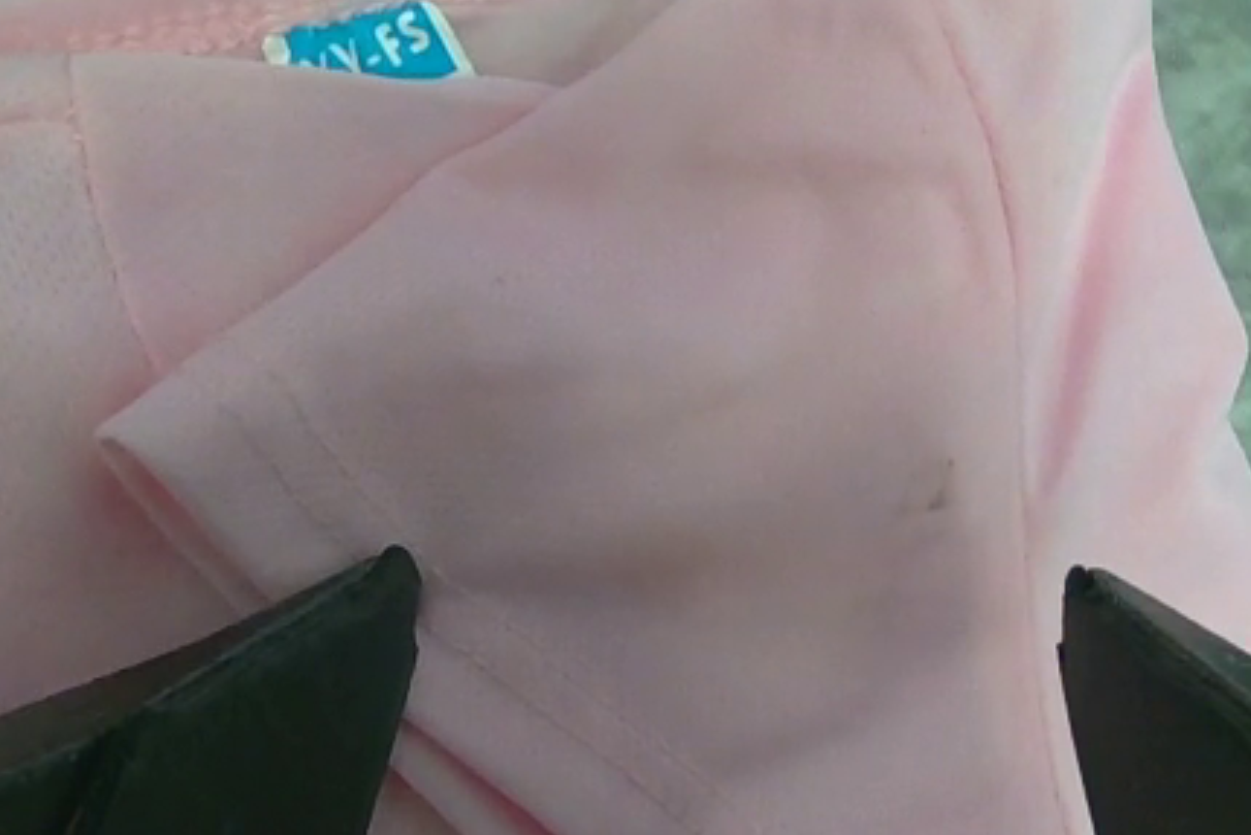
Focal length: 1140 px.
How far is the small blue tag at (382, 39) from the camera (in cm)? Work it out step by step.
Physical size ≈ 2.4 cm
Edges: (266, 39), (455, 39)
Size in the image = 455 - 266 = 189 px
Depth = focal length × physical size / size in the image = 1140 × 2.4 / 189 = 14.5 cm
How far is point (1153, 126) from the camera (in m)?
0.21
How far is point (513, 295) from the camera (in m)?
0.15
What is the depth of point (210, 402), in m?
0.14
